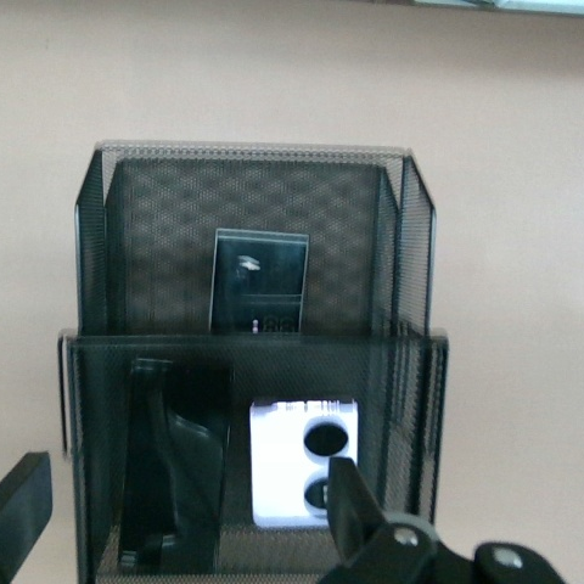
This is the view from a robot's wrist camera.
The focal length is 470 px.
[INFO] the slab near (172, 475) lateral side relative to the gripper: Left
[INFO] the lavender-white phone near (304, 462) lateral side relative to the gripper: Right
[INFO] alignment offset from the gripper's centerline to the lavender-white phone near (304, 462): Right by 6.9 cm, then down by 7.9 cm
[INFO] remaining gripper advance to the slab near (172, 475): 17.6 cm
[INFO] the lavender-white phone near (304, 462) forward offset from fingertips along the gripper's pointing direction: 15.9 cm
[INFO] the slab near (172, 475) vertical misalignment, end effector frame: Down by 9.6 cm
